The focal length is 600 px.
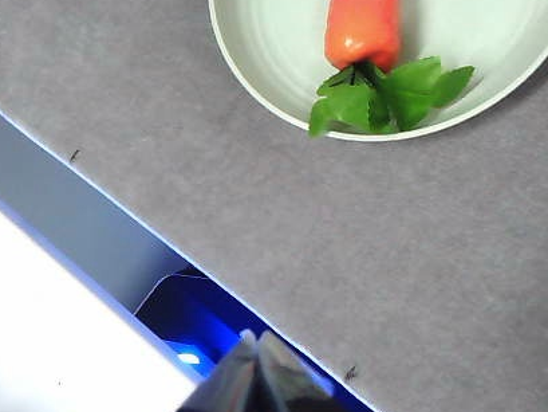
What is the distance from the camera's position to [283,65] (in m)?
0.36

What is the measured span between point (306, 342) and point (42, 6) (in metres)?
0.28

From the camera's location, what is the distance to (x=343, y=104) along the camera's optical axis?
296mm

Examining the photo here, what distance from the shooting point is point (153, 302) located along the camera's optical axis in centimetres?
101.4

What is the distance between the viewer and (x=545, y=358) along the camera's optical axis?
0.30 meters

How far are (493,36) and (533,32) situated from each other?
0.02m

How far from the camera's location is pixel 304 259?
1.108ft

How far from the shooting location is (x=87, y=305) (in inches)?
14.15

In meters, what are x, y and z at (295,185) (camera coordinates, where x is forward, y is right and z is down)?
(0.347, 0.012, -0.011)

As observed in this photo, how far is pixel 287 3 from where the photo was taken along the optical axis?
36.6cm

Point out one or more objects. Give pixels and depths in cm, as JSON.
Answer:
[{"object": "green plate", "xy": [489, 10], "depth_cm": 33.5}]

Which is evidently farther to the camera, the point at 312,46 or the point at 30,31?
the point at 30,31

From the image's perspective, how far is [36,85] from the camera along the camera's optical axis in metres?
0.40

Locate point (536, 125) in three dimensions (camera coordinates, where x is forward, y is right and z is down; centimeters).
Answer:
(32.2, 13.6, -4.2)

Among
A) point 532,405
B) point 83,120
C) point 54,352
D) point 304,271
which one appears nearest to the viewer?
point 532,405

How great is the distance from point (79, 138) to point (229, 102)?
0.330ft

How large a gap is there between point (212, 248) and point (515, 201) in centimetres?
16.6

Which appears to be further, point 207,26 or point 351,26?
point 207,26
